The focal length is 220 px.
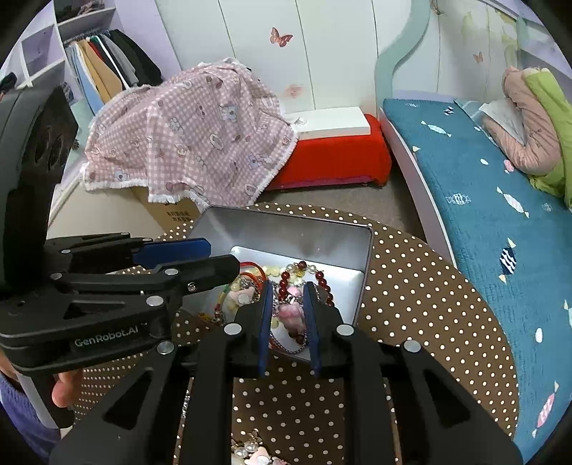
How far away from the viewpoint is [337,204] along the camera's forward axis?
3.928 feet

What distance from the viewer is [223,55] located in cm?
92.2

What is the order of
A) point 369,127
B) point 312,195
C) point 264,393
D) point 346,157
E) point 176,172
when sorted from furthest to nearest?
point 312,195 → point 346,157 → point 369,127 → point 176,172 → point 264,393

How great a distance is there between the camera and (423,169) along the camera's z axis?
663 mm

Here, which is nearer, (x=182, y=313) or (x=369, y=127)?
(x=182, y=313)

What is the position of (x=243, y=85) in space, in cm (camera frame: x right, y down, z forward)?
(-18.9, -66.9, 83.0)

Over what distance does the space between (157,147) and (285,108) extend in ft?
2.937

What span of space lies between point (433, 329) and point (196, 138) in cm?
82.8

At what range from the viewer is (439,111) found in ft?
2.869

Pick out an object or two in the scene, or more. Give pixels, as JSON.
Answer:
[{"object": "teal bed", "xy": [482, 200]}, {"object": "pink charm", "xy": [257, 455]}]

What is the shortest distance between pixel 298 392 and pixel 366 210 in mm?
1109

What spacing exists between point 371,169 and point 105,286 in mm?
1210

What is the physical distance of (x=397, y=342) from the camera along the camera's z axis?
0.479ft

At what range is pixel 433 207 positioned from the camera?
58.0 centimetres

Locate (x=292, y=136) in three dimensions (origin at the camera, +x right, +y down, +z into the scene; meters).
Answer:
(0.033, -0.479, 1.020)

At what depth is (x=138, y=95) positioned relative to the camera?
78.4 centimetres

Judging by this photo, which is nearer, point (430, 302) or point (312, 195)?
point (430, 302)

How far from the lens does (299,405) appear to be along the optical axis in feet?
0.436
